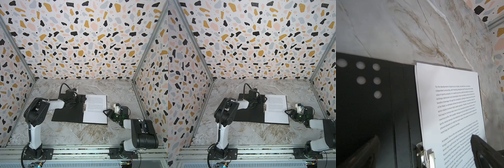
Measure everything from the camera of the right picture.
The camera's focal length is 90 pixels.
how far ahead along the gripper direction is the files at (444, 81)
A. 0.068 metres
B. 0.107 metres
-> B
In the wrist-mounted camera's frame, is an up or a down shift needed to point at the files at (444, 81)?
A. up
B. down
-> A
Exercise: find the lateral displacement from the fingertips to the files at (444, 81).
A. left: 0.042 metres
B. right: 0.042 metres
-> B
